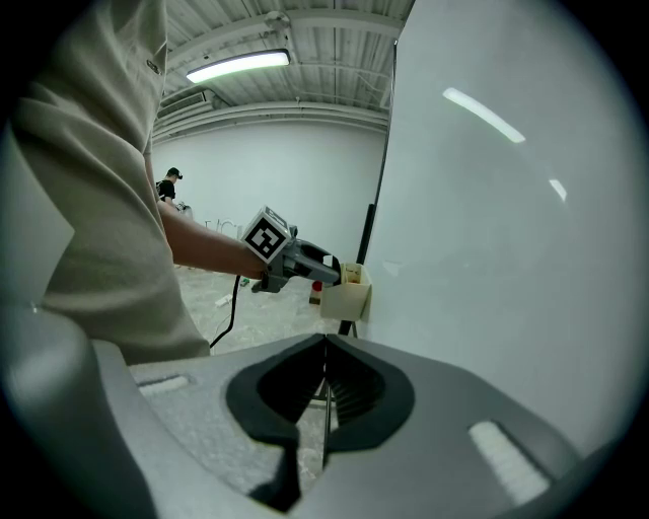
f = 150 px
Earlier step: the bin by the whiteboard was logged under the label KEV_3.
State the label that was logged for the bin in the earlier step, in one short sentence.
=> The bin was logged under the label KEV_3.
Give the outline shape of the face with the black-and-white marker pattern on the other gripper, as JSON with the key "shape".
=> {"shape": "square"}
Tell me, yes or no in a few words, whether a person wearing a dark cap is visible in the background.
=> Yes, on the left.
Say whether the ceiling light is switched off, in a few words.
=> No, it's lit.
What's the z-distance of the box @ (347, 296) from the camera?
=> ~0.3m
